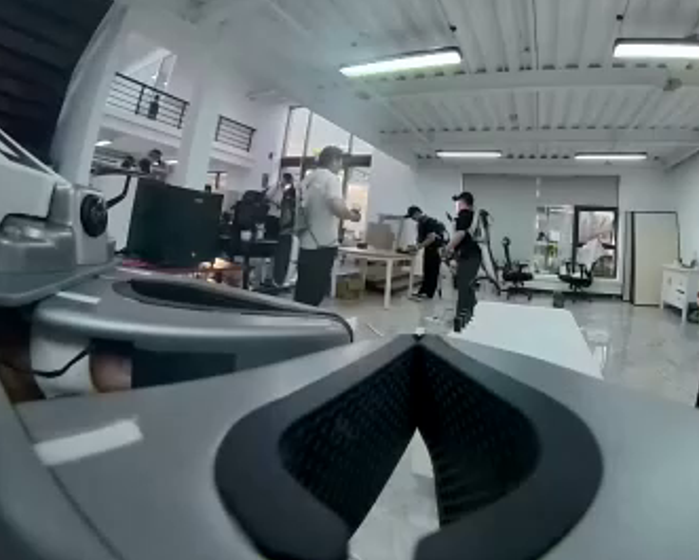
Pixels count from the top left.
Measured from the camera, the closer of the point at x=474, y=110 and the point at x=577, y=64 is the point at x=577, y=64.
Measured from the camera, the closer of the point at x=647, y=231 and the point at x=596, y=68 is the point at x=596, y=68.
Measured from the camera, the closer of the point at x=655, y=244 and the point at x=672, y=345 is the point at x=672, y=345.
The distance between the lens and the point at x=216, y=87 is 2.58 metres.
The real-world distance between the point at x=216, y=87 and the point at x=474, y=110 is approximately 3.20 metres.
